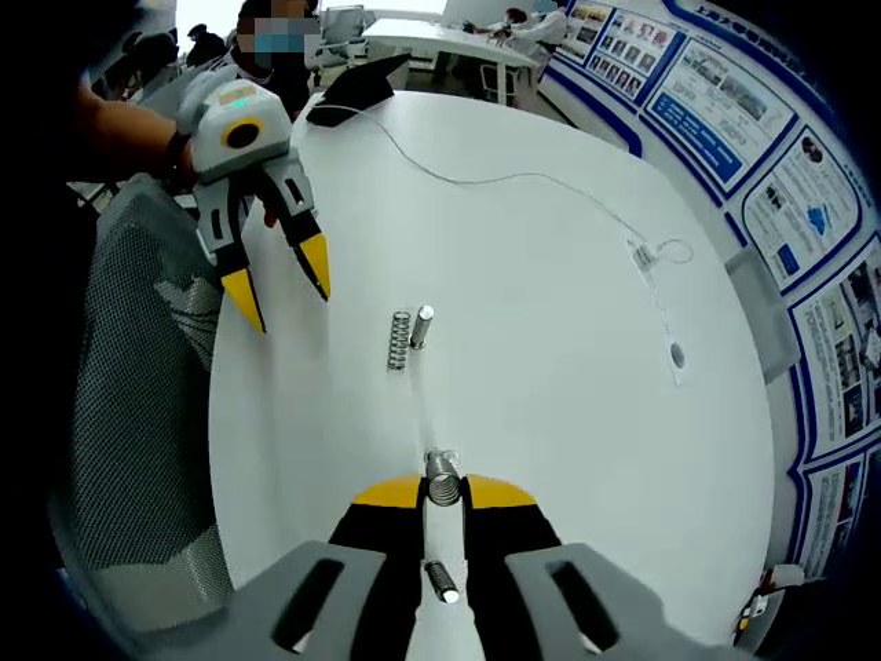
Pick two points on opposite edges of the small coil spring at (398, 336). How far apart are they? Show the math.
Actual size ≈ 5.7 cm
Endpoints: (395, 370), (402, 309)
Size in pixels = √((402 − 395)² + (370 − 309)²) = 61 px
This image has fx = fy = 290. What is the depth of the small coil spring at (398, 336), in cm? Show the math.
Depth = focal length × actual size / size in pixels = 290 × 5.7 / 61 = 27.1 cm
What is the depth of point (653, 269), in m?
0.409
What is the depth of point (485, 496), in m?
0.087
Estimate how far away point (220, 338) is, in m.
0.220
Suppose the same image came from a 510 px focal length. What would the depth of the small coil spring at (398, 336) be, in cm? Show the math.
Depth = focal length × actual size / size in pixels = 510 × 5.7 / 61 = 47.7 cm
